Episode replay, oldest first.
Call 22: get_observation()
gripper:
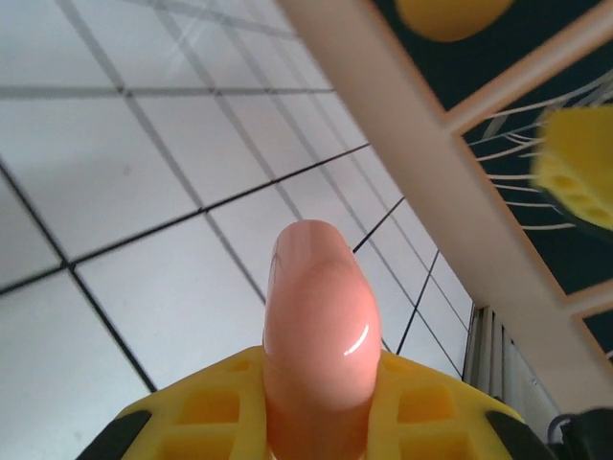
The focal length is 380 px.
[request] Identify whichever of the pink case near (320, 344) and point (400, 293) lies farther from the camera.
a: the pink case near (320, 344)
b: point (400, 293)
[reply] b
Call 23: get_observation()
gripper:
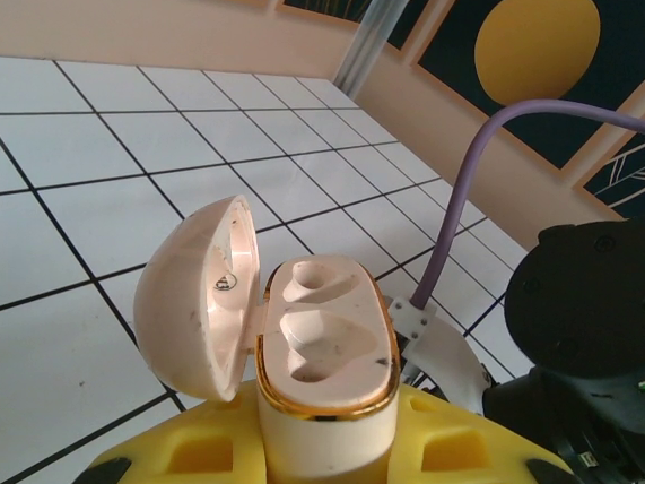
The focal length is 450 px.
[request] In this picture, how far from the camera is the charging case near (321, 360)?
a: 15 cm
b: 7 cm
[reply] b
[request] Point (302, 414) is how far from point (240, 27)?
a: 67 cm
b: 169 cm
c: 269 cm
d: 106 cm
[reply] a
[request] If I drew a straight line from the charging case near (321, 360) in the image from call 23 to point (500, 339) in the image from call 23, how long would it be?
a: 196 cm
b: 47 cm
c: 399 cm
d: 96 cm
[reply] b
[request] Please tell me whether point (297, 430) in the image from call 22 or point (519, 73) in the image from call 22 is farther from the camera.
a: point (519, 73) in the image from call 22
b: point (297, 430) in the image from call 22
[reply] a
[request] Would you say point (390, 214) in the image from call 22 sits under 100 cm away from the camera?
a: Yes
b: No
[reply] a
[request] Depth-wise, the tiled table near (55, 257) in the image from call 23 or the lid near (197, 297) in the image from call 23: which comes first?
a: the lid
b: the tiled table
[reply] a
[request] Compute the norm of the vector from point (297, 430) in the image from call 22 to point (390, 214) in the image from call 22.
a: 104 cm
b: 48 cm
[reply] b
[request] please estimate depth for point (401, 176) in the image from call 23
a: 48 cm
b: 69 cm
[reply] b
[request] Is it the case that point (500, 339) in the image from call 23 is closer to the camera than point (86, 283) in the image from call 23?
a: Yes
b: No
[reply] b
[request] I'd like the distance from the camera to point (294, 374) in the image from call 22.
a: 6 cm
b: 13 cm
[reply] a
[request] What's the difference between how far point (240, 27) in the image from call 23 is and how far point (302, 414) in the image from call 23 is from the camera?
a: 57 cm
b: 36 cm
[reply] a
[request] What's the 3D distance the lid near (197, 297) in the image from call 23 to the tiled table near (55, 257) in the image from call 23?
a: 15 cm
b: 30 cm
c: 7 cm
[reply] b
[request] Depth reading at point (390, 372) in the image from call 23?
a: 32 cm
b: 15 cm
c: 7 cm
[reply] c
